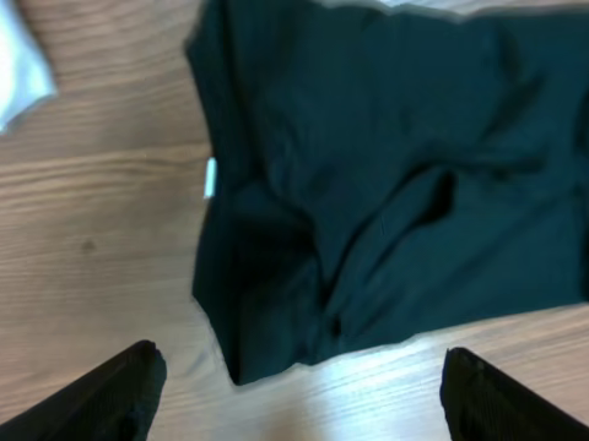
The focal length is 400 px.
Depth of the spot at pixel column 149, row 288 from the viewer in cm?
Answer: 29.6 cm
distance from camera to the spot at pixel column 198, row 417 in cm?
Answer: 33.3 cm
How far into the scene is the spot at pixel column 372, row 82, counting from the camera in cm?
Answer: 24.0 cm
Find the distance between the spot at pixel column 306, row 98 and the camera. Give it in cm.
Answer: 23.8 cm
I'd like the distance from the camera to the spot at pixel column 119, row 259. Give it in cm.
Answer: 28.8 cm
how far is it the spot at pixel column 372, row 82 to the spot at pixel column 306, row 98
Give it in cm.
Answer: 4.1 cm
Work out how far the spot at pixel column 535, row 170 is from the camera's viewpoint. Give it in cm.
Answer: 26.6 cm
